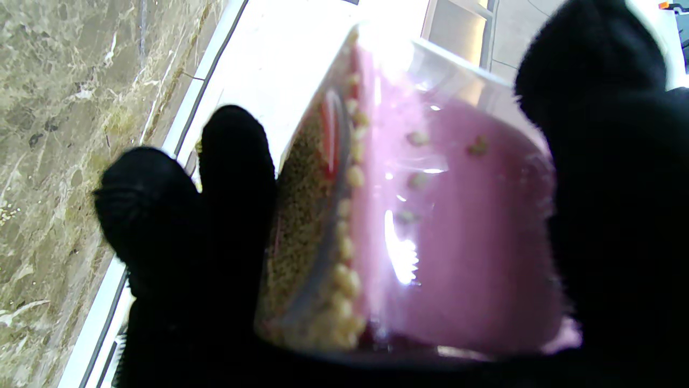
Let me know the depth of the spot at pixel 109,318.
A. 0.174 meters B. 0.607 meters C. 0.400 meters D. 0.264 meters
C. 0.400 meters

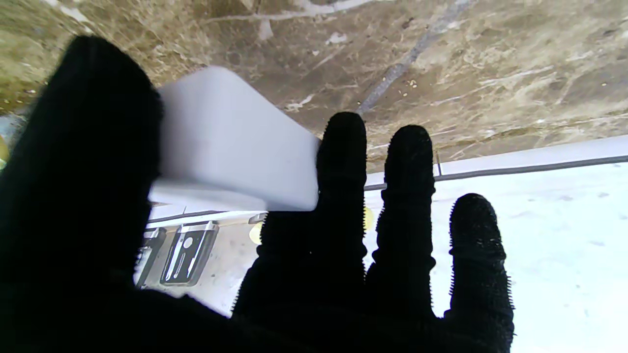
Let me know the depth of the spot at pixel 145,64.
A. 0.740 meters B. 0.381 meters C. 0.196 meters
C. 0.196 meters

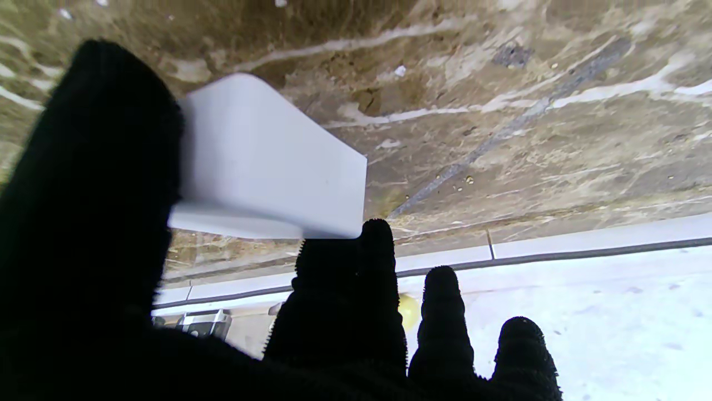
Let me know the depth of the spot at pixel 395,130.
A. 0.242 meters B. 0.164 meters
B. 0.164 meters

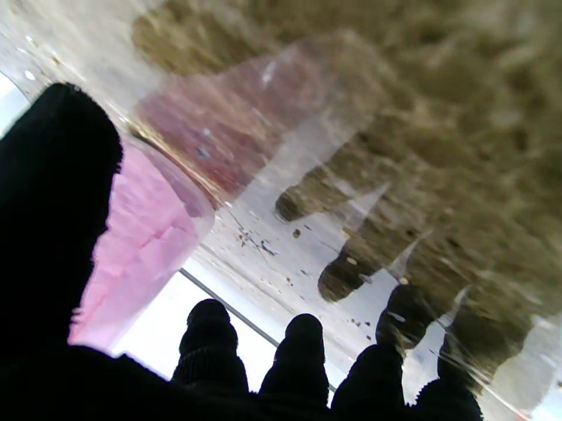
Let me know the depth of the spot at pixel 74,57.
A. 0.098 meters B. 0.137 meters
A. 0.098 meters

